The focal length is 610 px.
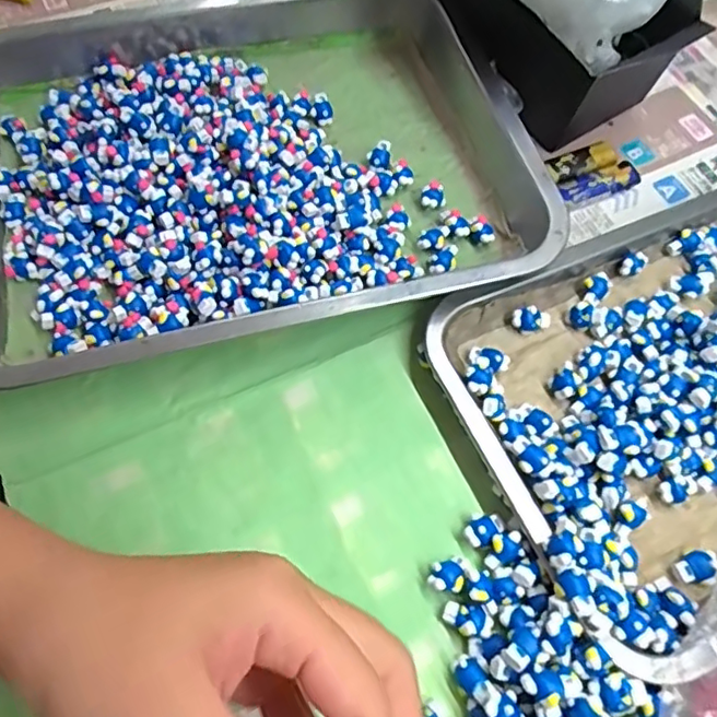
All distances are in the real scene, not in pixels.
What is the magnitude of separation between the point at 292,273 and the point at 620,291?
20.4cm

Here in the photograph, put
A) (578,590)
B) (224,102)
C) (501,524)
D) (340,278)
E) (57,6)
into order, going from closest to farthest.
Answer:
(578,590)
(501,524)
(340,278)
(224,102)
(57,6)

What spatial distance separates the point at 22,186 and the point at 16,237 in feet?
0.146

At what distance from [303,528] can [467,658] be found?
96mm

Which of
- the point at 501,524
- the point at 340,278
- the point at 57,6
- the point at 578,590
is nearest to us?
the point at 578,590

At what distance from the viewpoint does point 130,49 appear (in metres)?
0.427

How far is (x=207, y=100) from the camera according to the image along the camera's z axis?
389 millimetres

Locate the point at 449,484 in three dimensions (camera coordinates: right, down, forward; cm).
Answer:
(4.8, 6.6, 33.2)

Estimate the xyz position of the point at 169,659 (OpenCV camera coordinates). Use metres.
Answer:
(-0.051, 0.080, 0.165)

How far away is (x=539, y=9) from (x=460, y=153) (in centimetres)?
9.6

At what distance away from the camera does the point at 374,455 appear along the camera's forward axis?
335mm

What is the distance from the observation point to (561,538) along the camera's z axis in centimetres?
29.6

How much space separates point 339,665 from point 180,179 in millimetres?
296

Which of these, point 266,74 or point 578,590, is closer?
point 578,590

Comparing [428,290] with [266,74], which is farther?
[266,74]

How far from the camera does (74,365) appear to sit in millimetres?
291

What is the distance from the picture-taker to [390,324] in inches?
14.31

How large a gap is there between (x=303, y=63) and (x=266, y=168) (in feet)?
0.407

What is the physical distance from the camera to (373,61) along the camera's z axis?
451 millimetres

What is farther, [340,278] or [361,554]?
[340,278]

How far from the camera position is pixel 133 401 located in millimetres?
330

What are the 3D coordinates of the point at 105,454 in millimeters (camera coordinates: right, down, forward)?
(-134, 50, 316)

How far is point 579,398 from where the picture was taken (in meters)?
0.347
